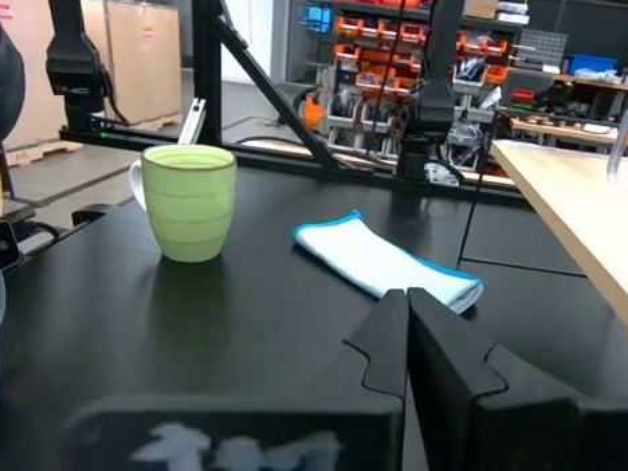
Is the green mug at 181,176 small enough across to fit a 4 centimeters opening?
No.

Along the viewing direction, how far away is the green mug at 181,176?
Estimated at 15.8 inches.

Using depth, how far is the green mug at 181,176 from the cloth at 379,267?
Approximately 8.4 inches.

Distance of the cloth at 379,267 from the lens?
Close to 18.2 inches.

